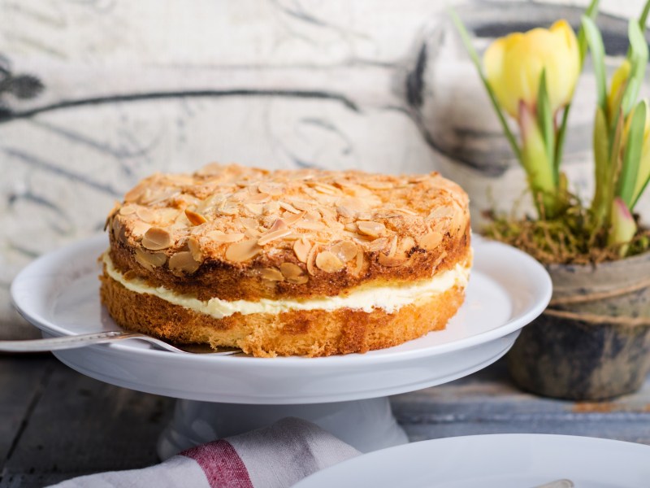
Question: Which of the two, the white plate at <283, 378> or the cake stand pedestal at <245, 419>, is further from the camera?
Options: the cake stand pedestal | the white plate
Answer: the cake stand pedestal

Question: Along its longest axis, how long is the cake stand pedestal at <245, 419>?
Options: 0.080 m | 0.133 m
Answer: 0.133 m

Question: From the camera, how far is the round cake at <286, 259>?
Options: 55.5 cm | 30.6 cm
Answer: 55.5 cm

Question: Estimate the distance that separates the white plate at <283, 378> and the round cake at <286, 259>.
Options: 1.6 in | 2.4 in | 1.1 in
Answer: 2.4 in

